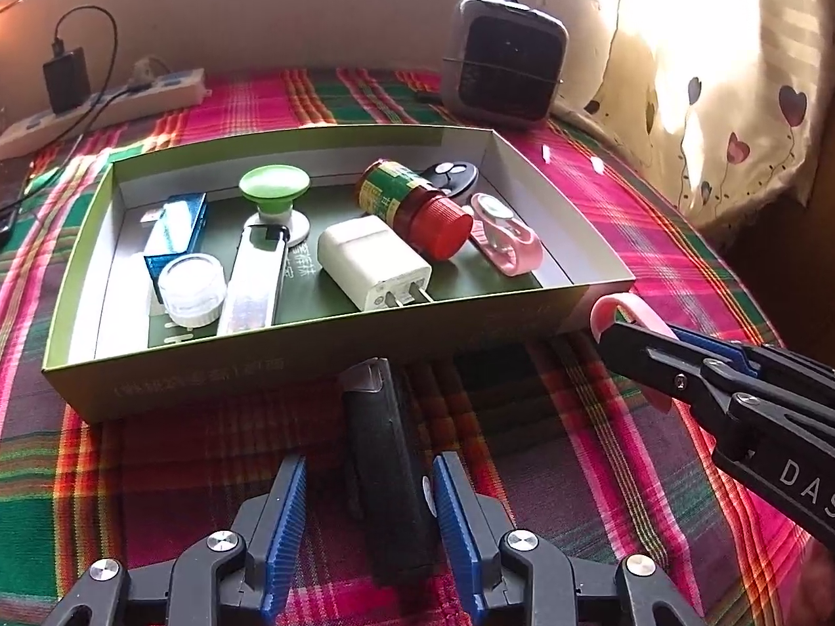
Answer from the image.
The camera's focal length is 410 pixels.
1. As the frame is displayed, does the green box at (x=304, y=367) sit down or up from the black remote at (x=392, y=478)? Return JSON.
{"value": "up"}
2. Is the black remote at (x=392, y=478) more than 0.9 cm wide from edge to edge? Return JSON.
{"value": true}
